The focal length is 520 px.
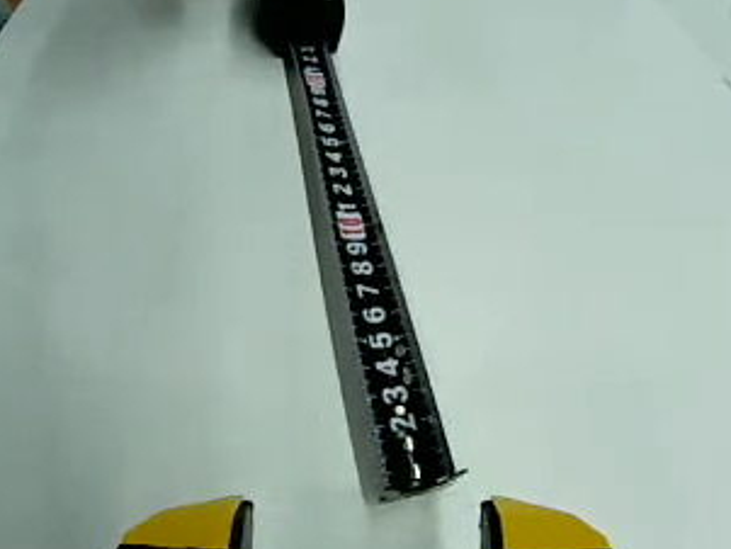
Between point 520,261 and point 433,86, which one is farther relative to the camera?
point 433,86

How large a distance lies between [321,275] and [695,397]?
6.58 inches

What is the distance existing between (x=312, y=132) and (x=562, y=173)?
0.412ft

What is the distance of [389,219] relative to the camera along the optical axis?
0.217 m

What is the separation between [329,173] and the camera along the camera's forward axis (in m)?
0.215

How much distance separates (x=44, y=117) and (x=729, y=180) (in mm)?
411

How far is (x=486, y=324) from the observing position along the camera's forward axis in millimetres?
195

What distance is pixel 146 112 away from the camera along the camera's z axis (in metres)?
0.245

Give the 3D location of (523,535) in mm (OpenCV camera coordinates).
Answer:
(30, 51, 87)

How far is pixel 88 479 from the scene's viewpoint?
14.8 cm

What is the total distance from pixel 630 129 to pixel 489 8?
0.141 m

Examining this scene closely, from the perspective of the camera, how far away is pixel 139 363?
0.569 feet

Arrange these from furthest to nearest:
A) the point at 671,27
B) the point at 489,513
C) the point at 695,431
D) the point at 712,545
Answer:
1. the point at 671,27
2. the point at 695,431
3. the point at 712,545
4. the point at 489,513

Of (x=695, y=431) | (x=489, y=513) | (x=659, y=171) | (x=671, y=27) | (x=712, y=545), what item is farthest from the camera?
(x=671, y=27)

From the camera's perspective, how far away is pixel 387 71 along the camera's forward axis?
27.5 centimetres

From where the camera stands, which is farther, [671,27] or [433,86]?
[671,27]

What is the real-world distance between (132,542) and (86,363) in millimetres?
109

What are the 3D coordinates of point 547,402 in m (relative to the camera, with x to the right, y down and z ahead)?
(0.067, 0.048, 0.179)

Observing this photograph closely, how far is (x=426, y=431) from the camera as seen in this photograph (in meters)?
0.157

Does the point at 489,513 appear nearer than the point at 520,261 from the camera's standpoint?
Yes

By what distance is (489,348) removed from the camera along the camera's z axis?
0.189 metres

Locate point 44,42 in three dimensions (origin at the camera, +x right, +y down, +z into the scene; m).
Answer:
(-0.228, -0.161, 0.285)

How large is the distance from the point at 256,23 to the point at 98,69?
0.106m
